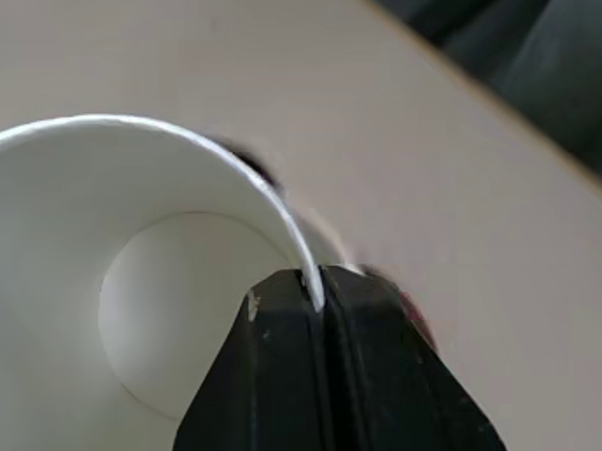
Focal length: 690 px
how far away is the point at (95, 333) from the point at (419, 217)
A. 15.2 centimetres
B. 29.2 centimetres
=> A
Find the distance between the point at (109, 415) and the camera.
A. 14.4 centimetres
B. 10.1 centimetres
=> A
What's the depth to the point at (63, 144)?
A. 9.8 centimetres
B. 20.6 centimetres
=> A
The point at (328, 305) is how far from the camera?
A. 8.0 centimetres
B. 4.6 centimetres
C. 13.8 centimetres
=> A
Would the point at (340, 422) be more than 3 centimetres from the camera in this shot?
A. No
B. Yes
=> B
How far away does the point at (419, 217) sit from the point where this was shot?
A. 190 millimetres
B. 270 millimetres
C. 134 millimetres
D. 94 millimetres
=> B
